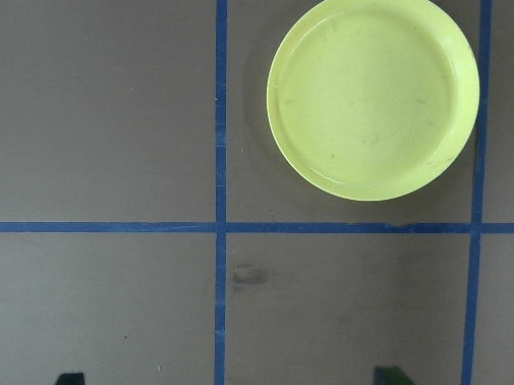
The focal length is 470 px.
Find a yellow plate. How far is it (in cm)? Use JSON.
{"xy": [375, 87], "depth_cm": 42.8}
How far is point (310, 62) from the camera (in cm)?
42.7
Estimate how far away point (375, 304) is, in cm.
45.2
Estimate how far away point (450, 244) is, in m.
0.443
